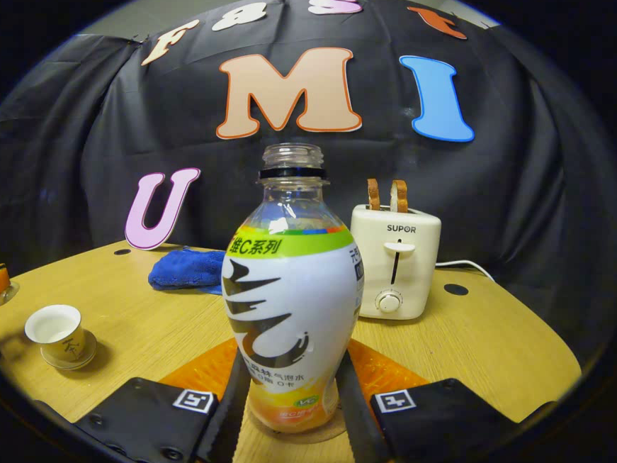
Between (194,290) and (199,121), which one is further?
(199,121)

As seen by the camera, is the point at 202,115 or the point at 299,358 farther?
the point at 202,115

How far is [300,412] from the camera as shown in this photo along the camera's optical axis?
8.5cm

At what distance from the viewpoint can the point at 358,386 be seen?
74 mm

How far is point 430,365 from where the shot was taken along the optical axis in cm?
18.7

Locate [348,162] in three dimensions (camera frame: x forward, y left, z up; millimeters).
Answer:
(509, -96, 184)

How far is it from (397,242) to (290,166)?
21.8cm

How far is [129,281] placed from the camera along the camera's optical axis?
0.352 m

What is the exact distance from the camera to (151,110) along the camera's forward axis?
1.938 feet

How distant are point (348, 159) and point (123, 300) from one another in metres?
0.573

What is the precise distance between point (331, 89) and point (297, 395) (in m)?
0.631

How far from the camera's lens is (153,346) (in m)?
0.187

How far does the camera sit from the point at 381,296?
0.279 m

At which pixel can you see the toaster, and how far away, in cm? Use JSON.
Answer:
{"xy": [394, 263], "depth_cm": 26.8}

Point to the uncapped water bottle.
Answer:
(291, 291)

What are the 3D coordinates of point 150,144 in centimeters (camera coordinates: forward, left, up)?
(61.9, 56.2, 36.3)

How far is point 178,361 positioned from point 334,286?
0.221 meters

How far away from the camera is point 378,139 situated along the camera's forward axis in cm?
47.6
